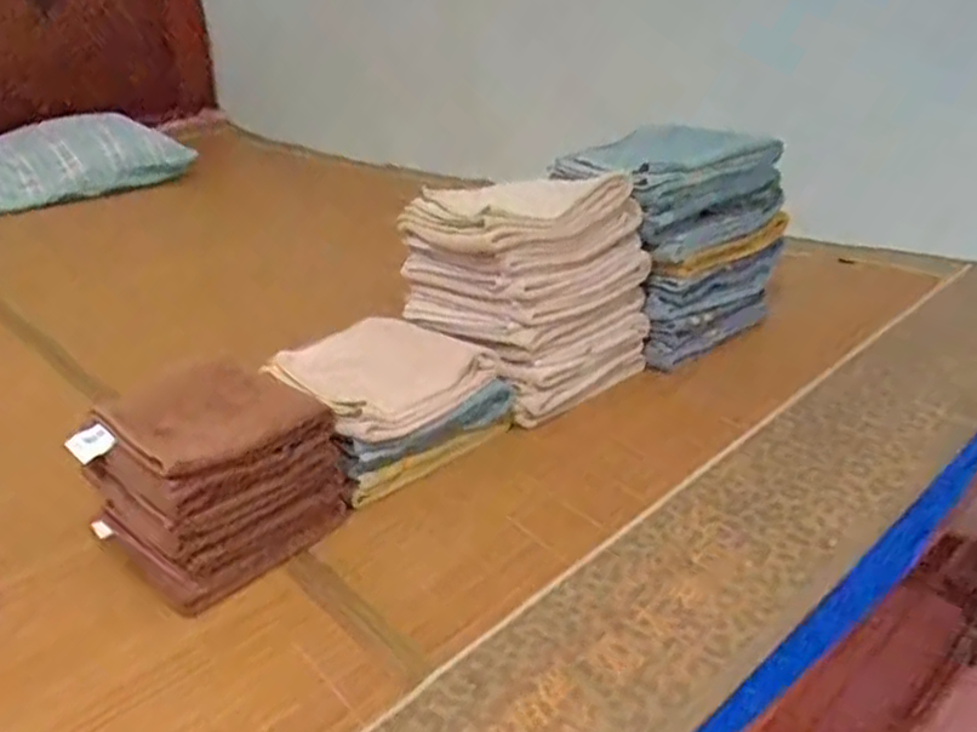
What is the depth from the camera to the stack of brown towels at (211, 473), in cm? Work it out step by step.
Edges: (111, 537), (327, 406)
True size across the line of sight ≈ 19.4 cm
Size in the image = √((327 − 111)² + (537 − 406)²) = 253 px
Focal length ≈ 810 px
Depth = focal length × true size / size in the image = 810 × 19.4 / 253 = 62.1 cm
